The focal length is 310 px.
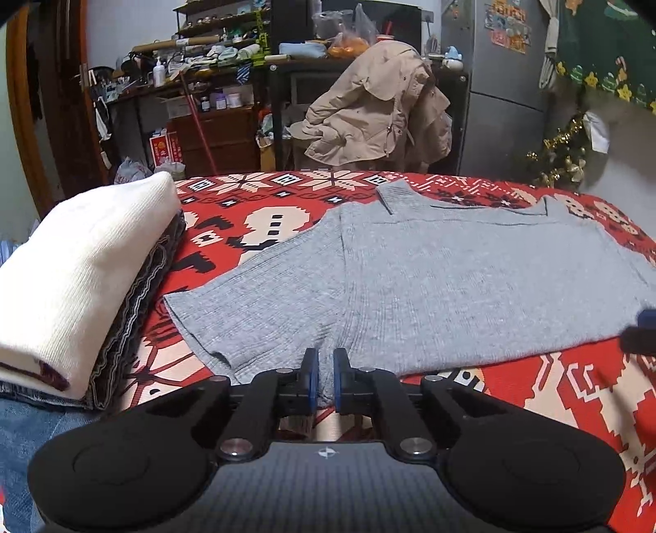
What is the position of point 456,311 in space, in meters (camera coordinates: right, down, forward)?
(0.094, 0.018, 0.207)

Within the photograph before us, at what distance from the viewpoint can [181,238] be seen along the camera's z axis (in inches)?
11.29

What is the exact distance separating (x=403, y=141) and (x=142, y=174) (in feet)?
5.501

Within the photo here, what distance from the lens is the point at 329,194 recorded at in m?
0.376

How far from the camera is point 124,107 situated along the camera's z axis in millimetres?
1632

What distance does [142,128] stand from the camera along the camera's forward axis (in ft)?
5.800

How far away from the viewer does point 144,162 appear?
1864 millimetres

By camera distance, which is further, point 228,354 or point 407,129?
point 407,129

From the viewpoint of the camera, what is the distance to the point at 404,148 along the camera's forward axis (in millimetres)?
985

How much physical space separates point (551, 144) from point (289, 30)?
143.7cm

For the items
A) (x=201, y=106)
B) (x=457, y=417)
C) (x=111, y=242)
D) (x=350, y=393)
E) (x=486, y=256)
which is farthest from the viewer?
(x=201, y=106)

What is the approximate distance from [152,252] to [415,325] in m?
0.210

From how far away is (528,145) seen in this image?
4.277 ft

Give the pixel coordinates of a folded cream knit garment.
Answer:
[78,270]

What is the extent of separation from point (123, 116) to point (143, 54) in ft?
1.909

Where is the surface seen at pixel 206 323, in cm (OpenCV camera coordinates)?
(-8.3, 2.6, 19.7)

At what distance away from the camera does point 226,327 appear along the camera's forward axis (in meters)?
0.196

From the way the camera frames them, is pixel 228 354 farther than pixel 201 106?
No
